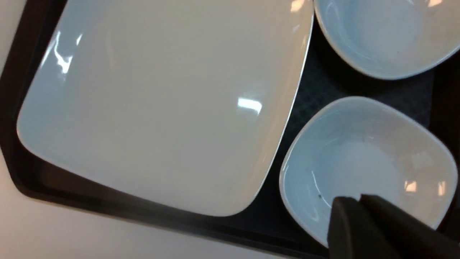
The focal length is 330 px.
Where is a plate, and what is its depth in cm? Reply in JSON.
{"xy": [165, 100], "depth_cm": 32.1}
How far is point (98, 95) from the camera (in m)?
0.327
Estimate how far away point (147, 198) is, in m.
0.306
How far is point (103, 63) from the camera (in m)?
0.332
